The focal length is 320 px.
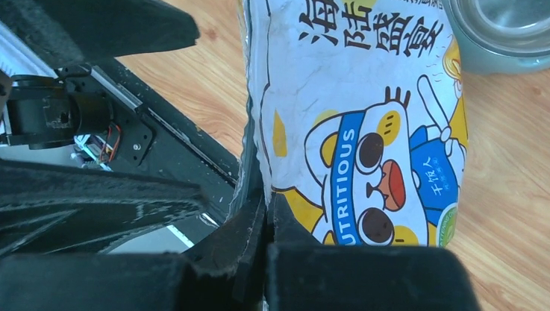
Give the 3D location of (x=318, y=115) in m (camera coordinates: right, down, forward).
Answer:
(0.023, -0.021, 0.172)

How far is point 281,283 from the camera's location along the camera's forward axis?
0.104 ft

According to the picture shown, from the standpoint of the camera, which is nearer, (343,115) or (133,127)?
(343,115)

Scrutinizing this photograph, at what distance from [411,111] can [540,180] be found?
21.2cm

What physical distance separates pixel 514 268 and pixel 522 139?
14.2 cm

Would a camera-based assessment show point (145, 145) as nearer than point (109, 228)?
No

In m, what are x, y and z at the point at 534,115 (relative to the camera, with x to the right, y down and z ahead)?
(0.259, -0.039, 0.310)

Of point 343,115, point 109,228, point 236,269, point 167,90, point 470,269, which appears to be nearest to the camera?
point 236,269

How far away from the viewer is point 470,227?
13.72 inches

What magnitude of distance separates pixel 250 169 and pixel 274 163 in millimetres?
17

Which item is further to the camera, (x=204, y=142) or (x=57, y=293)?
(x=204, y=142)

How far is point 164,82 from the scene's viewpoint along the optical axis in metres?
0.464

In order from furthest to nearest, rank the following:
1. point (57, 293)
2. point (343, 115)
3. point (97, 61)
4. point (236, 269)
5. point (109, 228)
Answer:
point (343, 115), point (97, 61), point (109, 228), point (236, 269), point (57, 293)

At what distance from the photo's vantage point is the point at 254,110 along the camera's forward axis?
0.141m

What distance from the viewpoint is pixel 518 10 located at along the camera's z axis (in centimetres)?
28.5

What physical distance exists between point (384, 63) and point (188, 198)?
5.86 inches

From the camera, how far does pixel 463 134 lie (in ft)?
0.837

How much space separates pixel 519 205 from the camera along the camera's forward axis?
1.076 ft

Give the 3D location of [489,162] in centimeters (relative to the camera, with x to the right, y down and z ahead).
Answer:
(22.7, 0.8, 33.2)

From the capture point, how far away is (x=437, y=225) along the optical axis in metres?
0.226

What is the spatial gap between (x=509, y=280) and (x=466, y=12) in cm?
28.7

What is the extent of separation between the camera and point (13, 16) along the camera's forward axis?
133mm

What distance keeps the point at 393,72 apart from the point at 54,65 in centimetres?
18.7
